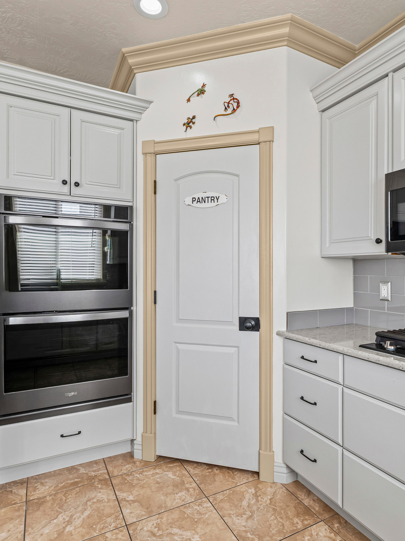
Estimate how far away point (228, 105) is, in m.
2.11
